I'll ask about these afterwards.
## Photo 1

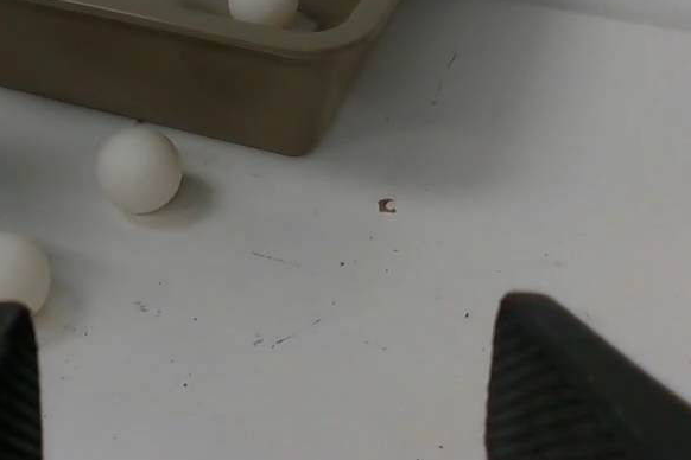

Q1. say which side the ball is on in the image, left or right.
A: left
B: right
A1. A: left

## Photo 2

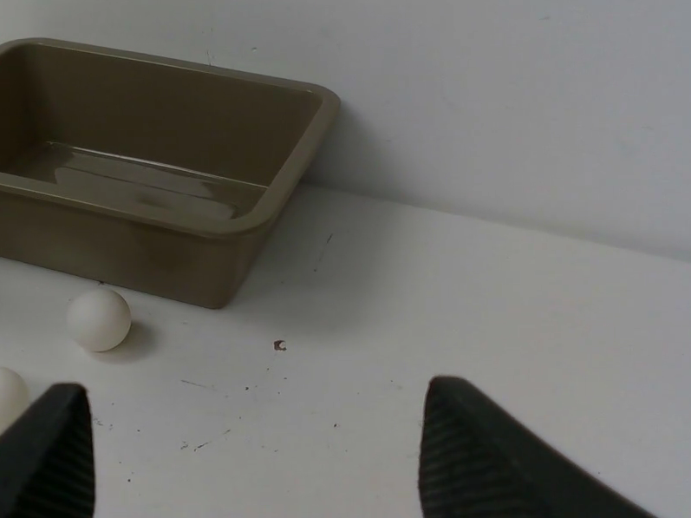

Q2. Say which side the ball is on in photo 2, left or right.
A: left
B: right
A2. A: left

